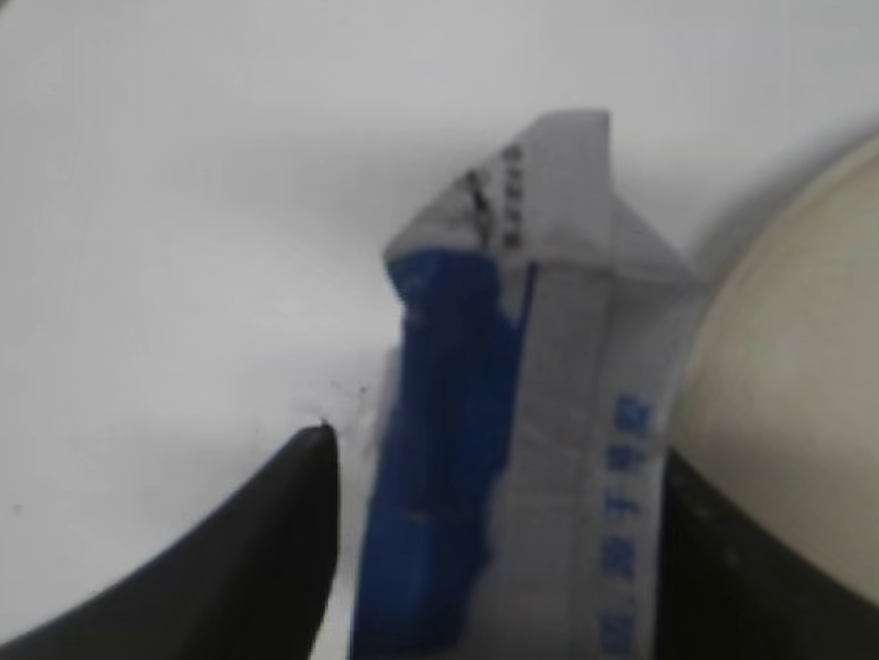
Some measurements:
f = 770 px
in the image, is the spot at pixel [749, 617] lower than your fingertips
yes
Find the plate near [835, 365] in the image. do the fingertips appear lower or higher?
lower
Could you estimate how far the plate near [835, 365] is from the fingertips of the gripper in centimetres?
9.1
